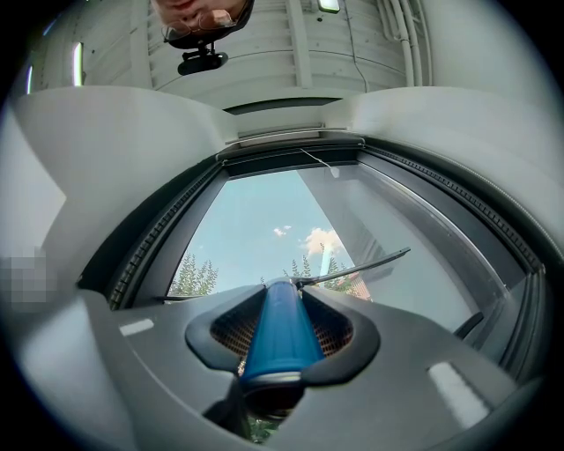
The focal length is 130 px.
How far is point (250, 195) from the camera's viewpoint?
1.653ft

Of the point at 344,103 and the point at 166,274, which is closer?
the point at 166,274

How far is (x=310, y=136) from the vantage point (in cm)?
110.1

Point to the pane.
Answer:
(263, 230)

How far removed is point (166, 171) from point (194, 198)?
101mm

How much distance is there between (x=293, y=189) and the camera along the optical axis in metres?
0.508

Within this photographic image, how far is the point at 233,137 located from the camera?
0.834 meters

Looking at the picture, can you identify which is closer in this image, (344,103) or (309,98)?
(344,103)

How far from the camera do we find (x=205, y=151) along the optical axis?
0.455 m

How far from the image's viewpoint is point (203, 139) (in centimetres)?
43.4

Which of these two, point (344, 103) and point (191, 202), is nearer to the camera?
point (191, 202)

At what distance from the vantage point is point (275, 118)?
1009mm

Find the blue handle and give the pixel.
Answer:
[277, 331]

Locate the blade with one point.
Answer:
[361, 268]

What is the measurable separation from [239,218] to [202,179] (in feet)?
0.546

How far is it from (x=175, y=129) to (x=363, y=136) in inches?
31.41

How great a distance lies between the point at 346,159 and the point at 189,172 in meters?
0.663

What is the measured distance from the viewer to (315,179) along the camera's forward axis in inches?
21.81

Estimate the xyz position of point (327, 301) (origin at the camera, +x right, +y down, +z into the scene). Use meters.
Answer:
(0.026, 0.050, 0.073)

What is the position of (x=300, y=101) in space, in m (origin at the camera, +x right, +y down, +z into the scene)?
(0.147, -1.151, 1.027)
